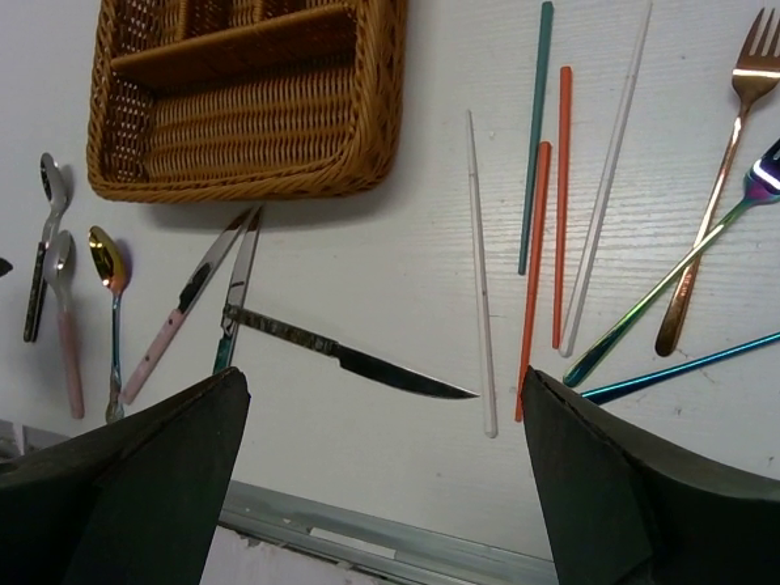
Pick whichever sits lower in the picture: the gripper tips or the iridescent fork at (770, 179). The gripper tips are lower in the picture.
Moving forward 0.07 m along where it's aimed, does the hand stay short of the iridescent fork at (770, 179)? yes
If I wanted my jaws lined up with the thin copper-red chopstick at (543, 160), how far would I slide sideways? Maybe 0.10 m right.
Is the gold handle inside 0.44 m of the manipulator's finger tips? yes
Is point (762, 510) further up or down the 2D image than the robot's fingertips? In the 2D image, point (762, 510) appears further down.
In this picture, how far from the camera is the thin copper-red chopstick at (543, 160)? 0.34 m.
